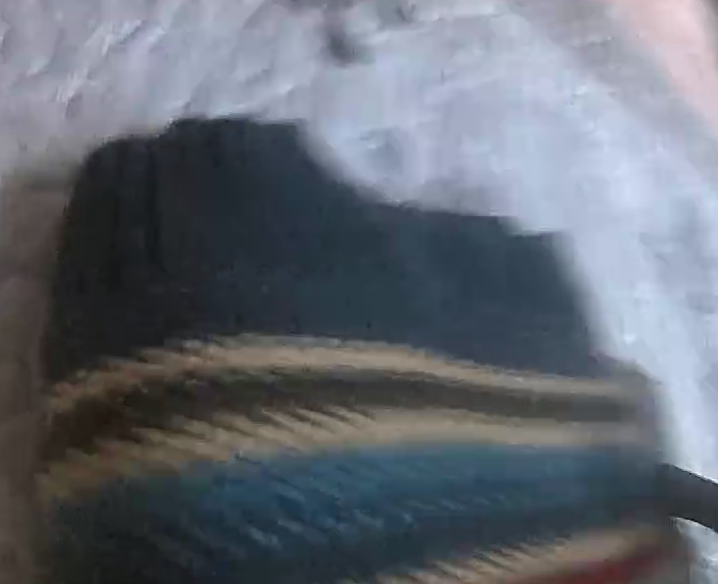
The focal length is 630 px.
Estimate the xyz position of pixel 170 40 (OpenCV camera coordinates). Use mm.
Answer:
(-68, -88, 197)

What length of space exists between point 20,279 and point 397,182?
0.147 m

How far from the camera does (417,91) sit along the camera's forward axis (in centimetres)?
27.4

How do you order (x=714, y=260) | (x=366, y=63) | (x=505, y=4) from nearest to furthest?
(x=366, y=63), (x=505, y=4), (x=714, y=260)

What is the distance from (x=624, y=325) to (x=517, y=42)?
0.626 ft

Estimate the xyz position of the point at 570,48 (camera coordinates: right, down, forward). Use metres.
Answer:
(0.145, -0.192, 0.434)

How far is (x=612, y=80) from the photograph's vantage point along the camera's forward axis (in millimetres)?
472

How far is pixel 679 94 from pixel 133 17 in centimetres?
58.5

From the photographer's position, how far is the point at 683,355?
37.3 centimetres

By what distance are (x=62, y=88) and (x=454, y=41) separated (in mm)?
210

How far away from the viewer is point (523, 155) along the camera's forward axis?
317mm

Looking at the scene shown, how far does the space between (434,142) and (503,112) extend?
71mm

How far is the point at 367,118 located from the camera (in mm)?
246

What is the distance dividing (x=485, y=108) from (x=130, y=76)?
0.604ft

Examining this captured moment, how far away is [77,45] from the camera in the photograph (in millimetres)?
172

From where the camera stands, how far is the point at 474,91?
306 millimetres

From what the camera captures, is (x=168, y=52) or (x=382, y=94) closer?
(x=168, y=52)

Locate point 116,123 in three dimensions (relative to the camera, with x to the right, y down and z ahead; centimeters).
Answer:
(-7.5, -5.3, 17.6)

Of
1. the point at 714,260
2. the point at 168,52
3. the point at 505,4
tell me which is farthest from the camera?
the point at 714,260

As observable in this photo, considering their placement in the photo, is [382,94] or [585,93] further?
[585,93]

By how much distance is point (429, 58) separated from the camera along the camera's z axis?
0.290m

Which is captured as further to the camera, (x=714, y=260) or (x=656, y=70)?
(x=656, y=70)

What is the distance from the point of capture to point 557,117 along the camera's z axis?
1.173 ft
